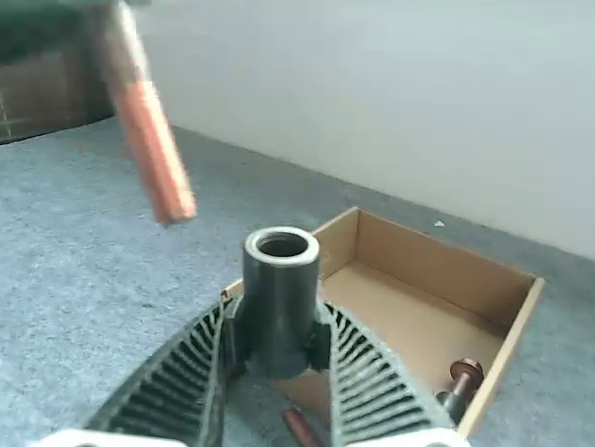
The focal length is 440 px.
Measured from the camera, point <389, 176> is 51.0 centimeters away.
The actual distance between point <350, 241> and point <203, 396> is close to 29.3 centimeters.
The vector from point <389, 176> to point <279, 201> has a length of 13.1 centimeters.
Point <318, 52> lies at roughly 50.2 centimeters from the camera.
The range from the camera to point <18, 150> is 58.9 centimeters.
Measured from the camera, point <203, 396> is 8.8 centimeters away.
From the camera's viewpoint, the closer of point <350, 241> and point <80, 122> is point <350, 241>.
